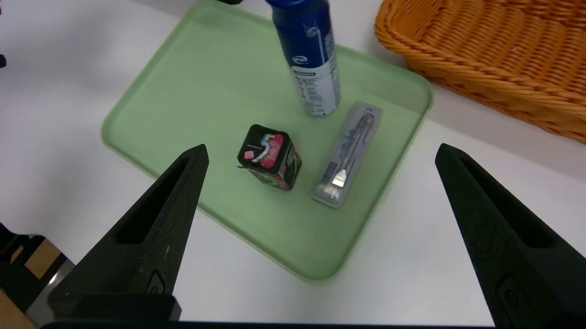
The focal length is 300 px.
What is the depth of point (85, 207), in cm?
39.3
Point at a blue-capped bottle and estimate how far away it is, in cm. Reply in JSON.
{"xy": [302, 21], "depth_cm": 22.0}
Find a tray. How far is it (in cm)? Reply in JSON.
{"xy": [212, 87], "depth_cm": 41.1}
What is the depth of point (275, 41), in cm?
41.4
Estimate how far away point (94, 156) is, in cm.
41.6
